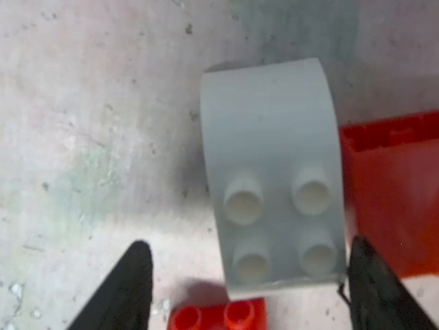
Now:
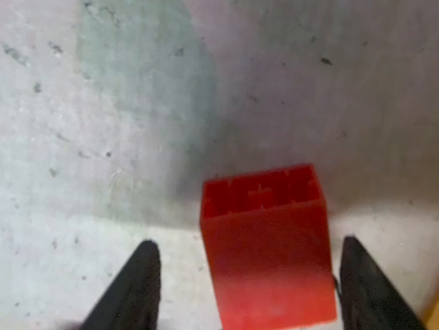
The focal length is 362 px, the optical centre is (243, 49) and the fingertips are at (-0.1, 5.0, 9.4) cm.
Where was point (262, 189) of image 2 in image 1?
[402, 130]
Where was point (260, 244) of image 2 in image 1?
[408, 179]
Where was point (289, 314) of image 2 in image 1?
[428, 256]
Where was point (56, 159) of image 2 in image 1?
[197, 102]
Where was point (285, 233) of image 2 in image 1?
[433, 168]
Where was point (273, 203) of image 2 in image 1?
[415, 143]
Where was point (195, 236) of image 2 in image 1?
[331, 178]
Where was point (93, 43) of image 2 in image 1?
out of view
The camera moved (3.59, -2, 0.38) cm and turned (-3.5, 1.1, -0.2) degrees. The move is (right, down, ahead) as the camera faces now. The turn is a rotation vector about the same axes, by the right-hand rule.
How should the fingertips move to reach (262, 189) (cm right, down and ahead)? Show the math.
In image 1: (402, 130)
Lens distortion: small
Corrected for the turn = (402, 130) rotated by (3.5, -1.1, 0.2) degrees = (392, 107)
Parallax in x = 392 - 262 = 130 px
Pixels from centre = 392 - 243 = 149 px
Depth = (focal length * move right - pixels from centre * move ahead) / parallax = (362 * 3.59 - 149 * 0.38) / 130 = (1299.58 - 56.62) / 130 = 1242.96 / 130 = 9.6 cm
Right of the camera ~ 0.5 cm
Down from the camera ~ 3.4 cm
From the fingertips = (right, down, depth) - fingertips = (0.5, 3.4, 9.6) - (-0.1, 5.0, 9.4) = (0.6, -1.6, 0.2) cm
Would the fingertips close on that exact spot? maybe
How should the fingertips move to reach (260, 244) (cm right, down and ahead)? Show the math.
In image 1: (408, 179)
Lens distortion: small
Corrected for the turn = (408, 179) rotated by (3.5, -1.1, 0.2) degrees = (396, 154)
Parallax in x = 396 - 260 = 136 px
Pixels from centre = 396 - 243 = 153 px
Depth = (focal length * move right - pixels from centre * move ahead) / parallax = (362 * 3.59 - 153 * 0.38) / 136 = (1299.58 - 58.14) / 136 = 1241.44 / 136 = 9.1 cm
Right of the camera ~ 0.4 cm
Down from the camera ~ 4.6 cm
From the fingertips = (right, down, depth) - fingertips = (0.4, 4.6, 9.1) - (-0.1, 5.0, 9.4) = (0.5, -0.4, -0.3) cm
Would the fingertips close on that exact spot? yes
